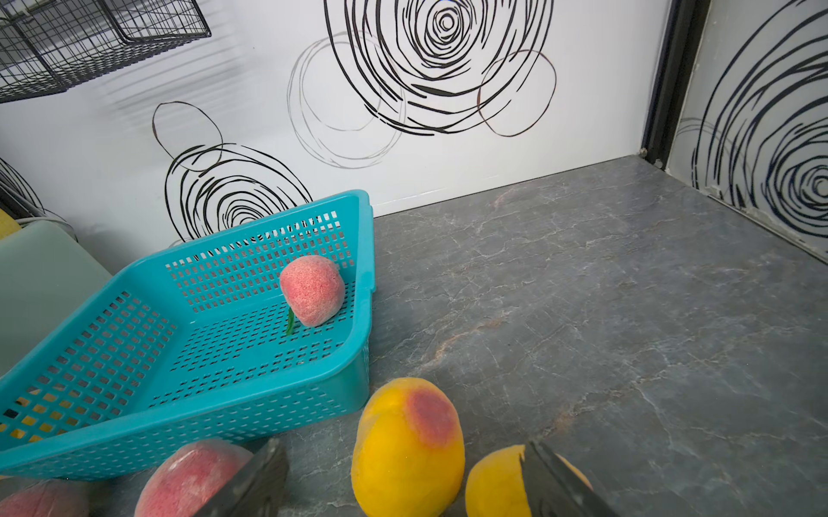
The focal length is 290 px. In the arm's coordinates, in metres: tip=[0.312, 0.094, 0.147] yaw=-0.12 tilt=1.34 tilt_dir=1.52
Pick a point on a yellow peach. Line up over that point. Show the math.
Yellow peach: pixel (407, 447)
Spot straight below the gripper: (462, 500)
Gap right in the image: about -0.026 m
Gap up in the image: about 0.020 m
Image right, in the arm's axes = (cos(yaw), sin(yaw)) = (cos(-0.12), sin(-0.12)) = (0.993, -0.120)
Image up, in the arm's axes = (-sin(yaw), cos(yaw)) = (0.120, 0.993)
Move = gap right * image right + gap up * image up = -0.026 * (0.993, -0.120) + 0.020 * (0.120, 0.993) = (-0.023, 0.023) m
New position = tip + move = (0.312, 0.094) + (-0.023, 0.023) = (0.289, 0.117) m
Distance to move = sqrt((-0.023)^2 + 0.023^2) = 0.033 m
Lined up before the move (within 0.02 m)? 0.033 >= 0.02, so no
